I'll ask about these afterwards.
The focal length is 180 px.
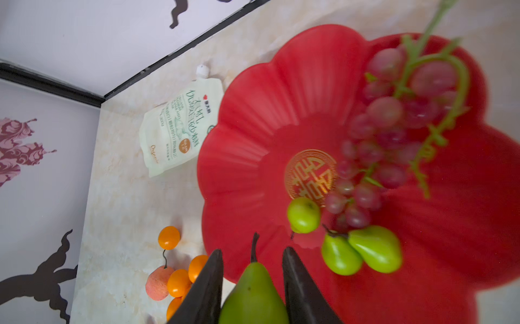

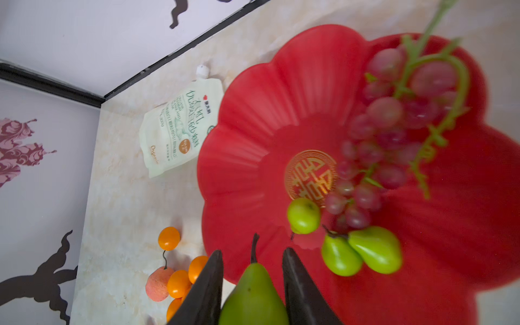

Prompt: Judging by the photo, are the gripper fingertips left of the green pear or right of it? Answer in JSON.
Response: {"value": "left"}

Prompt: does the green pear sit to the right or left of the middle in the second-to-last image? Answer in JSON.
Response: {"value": "right"}

